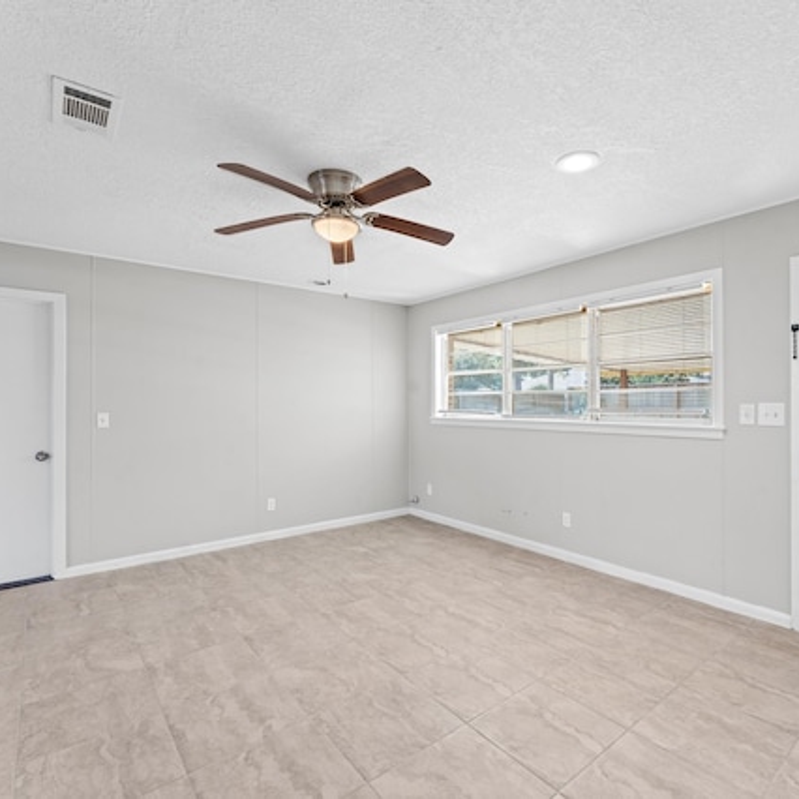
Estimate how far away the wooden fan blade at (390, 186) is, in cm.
216.6
